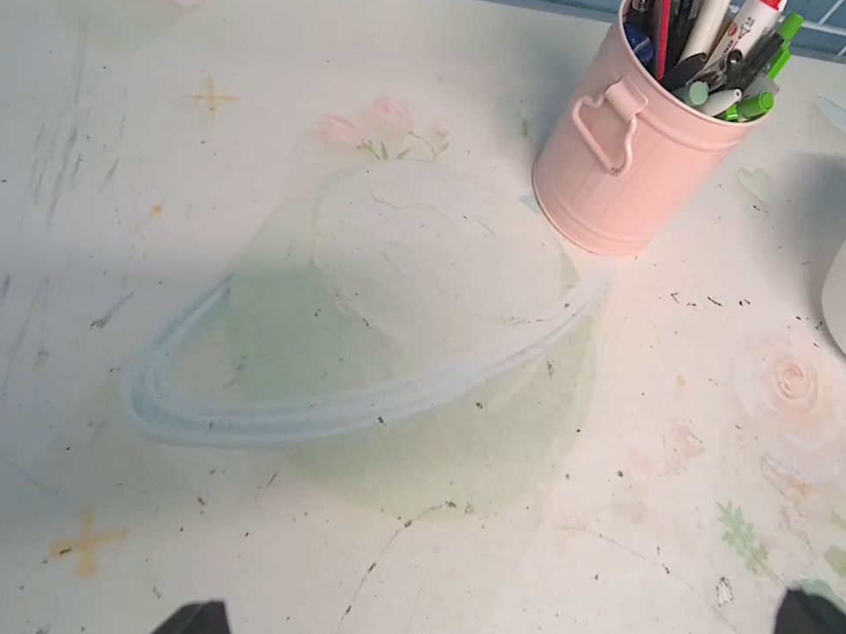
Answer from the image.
Operator: From the camera, how far is the pink pen cup located at (x=632, y=150)?
[A] 15.3 centimeters [B] 30.1 centimeters [C] 59.5 centimeters
Robot: [B] 30.1 centimeters
Operator: Side offset from my fingertips to the pink pen cup located at (x=632, y=150)?
[A] right by 6.8 centimeters [B] left by 6.8 centimeters
Robot: [A] right by 6.8 centimeters
Operator: What is the up/down distance the TCP must travel in the tool frame to align with the pink pen cup located at (x=632, y=150)?
Robot: up by 0.6 centimeters
